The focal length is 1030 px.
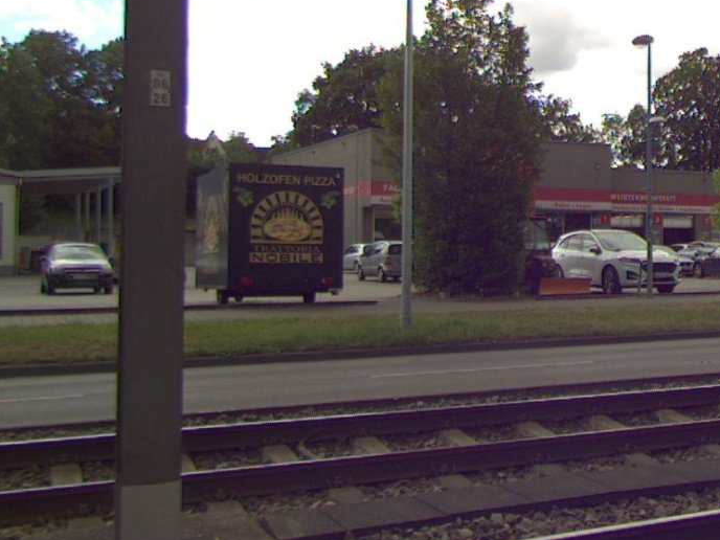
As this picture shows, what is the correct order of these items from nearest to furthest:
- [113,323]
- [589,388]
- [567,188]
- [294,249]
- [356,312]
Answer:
[113,323]
[589,388]
[356,312]
[294,249]
[567,188]

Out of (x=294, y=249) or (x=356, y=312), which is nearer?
(x=356, y=312)

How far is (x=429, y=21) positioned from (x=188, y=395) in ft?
50.7

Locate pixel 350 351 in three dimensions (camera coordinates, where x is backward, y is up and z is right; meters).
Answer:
(-15.33, -1.12, -0.10)

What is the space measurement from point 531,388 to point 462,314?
804cm

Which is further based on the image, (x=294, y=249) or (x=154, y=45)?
(x=294, y=249)

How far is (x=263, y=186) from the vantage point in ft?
69.2

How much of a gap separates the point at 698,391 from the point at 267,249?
13.4 meters

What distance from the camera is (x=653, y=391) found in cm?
862

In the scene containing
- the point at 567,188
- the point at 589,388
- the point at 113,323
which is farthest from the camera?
the point at 567,188

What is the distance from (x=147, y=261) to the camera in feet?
15.7

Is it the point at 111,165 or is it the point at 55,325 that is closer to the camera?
the point at 111,165

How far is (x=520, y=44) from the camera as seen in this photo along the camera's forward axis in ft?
79.6

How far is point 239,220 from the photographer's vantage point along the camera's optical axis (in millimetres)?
20948

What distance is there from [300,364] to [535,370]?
327cm

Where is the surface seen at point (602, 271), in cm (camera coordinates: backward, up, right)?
(-2540, -6, 604)

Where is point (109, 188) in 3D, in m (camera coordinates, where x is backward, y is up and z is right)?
(-4.95, 0.35, -1.08)

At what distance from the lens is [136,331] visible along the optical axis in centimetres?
479

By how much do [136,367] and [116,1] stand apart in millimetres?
1527

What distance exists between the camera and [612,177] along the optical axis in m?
70.6

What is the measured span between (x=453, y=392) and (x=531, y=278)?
17946 mm

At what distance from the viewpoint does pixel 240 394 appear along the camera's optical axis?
32.8ft

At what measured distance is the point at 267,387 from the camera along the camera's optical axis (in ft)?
34.4
